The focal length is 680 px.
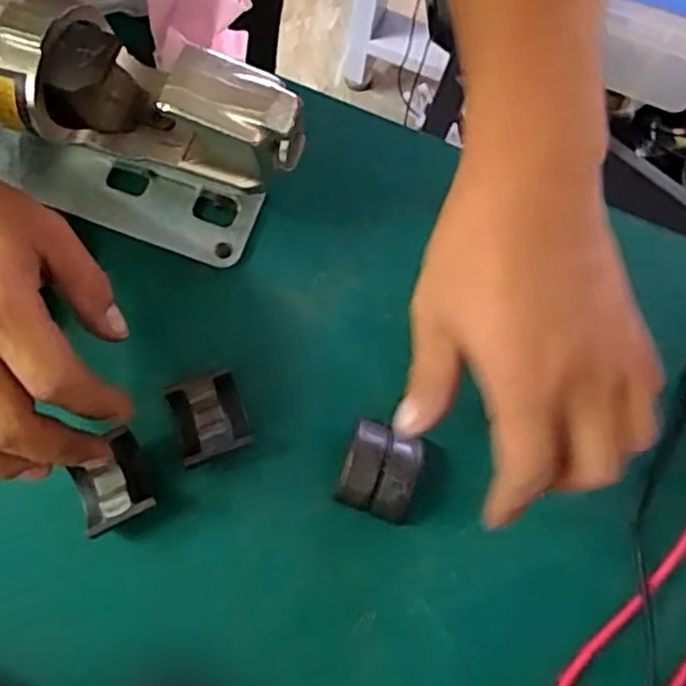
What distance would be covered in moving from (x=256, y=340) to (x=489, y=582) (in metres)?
0.159

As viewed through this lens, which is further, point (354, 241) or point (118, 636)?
point (354, 241)

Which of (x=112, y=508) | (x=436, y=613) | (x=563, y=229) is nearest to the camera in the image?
(x=563, y=229)

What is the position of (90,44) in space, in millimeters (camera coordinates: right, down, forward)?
(-115, -136, 279)

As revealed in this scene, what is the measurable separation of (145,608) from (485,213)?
239mm

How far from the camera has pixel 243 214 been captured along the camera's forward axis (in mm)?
374

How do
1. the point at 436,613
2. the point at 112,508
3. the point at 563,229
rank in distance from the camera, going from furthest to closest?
the point at 436,613, the point at 112,508, the point at 563,229

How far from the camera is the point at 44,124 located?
29.4cm

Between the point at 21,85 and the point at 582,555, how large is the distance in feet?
1.104

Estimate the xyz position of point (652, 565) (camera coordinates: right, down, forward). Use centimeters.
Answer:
(13.4, 9.3, 35.7)

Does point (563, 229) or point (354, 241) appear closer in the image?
point (563, 229)

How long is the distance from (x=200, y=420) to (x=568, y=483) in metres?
0.165

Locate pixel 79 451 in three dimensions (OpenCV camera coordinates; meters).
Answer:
(-0.113, 0.043, 0.288)

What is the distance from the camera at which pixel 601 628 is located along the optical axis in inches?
13.94

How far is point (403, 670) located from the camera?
35.1 cm

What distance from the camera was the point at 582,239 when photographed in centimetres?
27.1

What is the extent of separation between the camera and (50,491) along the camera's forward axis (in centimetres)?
34.0

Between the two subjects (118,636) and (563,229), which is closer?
(563,229)

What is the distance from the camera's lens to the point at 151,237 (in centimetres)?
36.8

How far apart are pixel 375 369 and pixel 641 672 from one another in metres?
0.169

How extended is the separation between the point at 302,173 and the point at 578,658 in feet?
0.870

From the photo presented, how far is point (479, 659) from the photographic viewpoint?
0.355 m

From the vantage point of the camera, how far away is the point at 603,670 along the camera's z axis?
35.2cm
